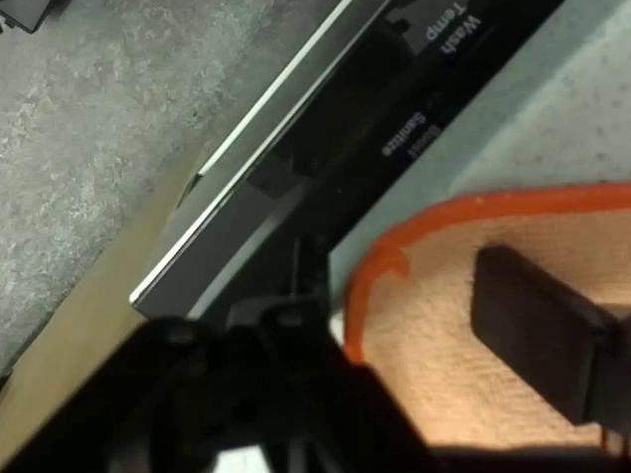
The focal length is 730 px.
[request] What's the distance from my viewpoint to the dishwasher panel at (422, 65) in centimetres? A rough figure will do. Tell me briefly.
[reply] About 22 cm.
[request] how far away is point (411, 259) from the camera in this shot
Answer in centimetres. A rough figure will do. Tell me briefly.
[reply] Estimated at 17 cm.
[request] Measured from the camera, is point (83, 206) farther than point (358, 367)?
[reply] Yep.
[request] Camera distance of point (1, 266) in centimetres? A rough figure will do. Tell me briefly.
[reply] Close to 117 cm.
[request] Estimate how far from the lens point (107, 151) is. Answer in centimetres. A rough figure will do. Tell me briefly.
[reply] Approximately 110 cm.
